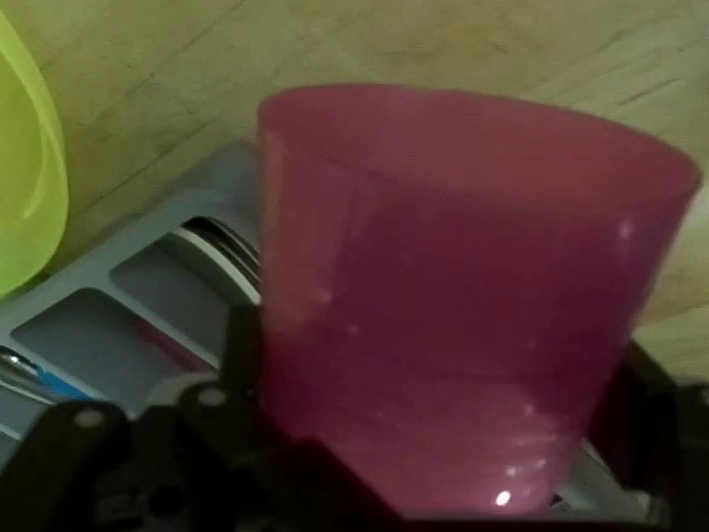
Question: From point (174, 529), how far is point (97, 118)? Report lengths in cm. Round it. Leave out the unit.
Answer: 16

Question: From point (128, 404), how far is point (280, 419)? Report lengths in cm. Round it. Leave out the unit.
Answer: 18

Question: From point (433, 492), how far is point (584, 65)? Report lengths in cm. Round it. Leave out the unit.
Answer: 13

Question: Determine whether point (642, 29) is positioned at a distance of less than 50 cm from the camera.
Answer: yep

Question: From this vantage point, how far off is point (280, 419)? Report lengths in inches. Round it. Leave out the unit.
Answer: 6

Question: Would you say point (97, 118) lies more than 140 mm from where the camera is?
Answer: yep

